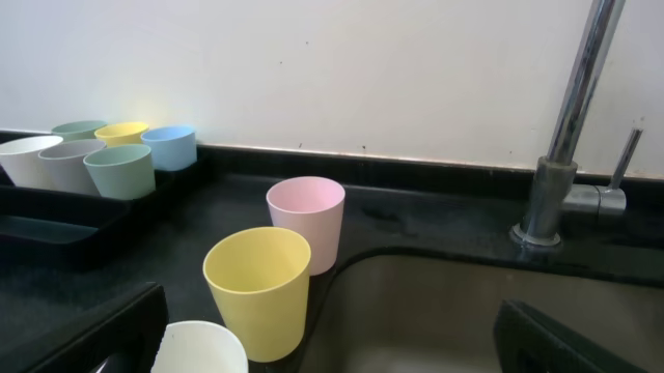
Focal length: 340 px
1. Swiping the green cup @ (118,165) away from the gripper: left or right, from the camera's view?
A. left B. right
A. left
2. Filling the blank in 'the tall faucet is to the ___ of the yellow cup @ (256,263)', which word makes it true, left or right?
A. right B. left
A. right
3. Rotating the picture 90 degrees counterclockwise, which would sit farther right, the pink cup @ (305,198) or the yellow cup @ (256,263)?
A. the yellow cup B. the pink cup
A. the yellow cup
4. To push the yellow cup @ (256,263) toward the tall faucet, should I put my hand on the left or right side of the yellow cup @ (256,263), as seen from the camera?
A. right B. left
B. left
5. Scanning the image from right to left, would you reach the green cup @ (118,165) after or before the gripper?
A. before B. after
B. after
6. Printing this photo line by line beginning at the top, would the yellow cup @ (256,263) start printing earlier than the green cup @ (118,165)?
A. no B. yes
A. no
